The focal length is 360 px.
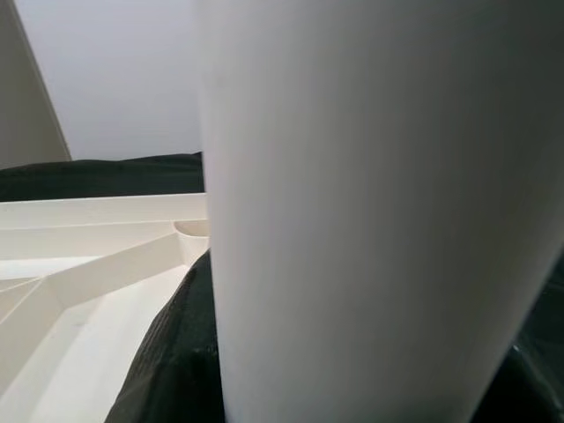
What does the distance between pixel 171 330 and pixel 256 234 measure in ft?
0.078

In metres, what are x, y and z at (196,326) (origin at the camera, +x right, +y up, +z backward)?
(-0.015, -0.021, -0.062)

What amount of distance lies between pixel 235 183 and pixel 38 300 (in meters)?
0.291

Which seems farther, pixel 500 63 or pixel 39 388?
pixel 39 388

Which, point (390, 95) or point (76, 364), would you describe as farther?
point (76, 364)

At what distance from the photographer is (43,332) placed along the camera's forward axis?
10.13 inches

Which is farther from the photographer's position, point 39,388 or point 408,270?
point 39,388

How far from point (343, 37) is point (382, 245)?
0.026 metres

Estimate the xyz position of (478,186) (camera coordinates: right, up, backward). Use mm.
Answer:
(24, 2, -44)

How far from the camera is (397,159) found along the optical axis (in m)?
0.043

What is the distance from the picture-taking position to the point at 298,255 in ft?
0.166

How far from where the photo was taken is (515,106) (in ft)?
0.132

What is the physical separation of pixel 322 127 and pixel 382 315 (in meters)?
0.028

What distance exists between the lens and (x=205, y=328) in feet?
0.201

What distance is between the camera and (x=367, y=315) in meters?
0.052

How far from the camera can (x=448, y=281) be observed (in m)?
0.050

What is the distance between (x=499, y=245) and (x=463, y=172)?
1.3cm

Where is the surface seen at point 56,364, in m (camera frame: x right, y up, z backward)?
(-0.150, -0.105, -0.237)

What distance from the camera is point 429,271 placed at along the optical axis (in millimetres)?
49

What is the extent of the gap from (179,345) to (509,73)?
0.196ft

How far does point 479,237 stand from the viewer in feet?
0.155
